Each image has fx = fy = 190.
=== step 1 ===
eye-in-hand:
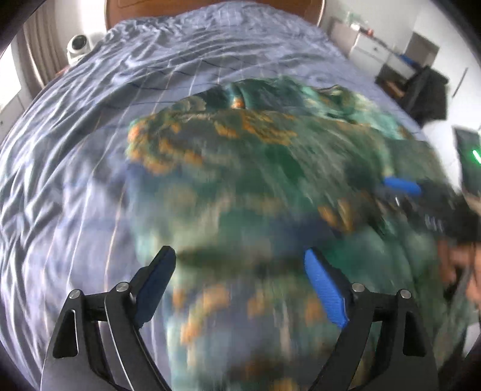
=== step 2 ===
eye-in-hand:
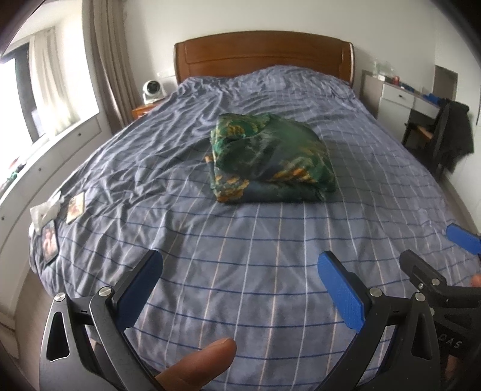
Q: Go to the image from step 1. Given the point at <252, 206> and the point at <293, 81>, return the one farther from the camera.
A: point at <293, 81>
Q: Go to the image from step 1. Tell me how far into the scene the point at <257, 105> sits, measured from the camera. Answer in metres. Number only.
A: 0.212
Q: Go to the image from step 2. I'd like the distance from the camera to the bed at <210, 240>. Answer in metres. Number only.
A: 0.288
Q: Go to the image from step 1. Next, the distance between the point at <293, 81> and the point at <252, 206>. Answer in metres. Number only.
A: 0.270
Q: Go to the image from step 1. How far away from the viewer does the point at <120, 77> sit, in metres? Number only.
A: 0.293
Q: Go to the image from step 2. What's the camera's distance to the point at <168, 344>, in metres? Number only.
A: 0.174
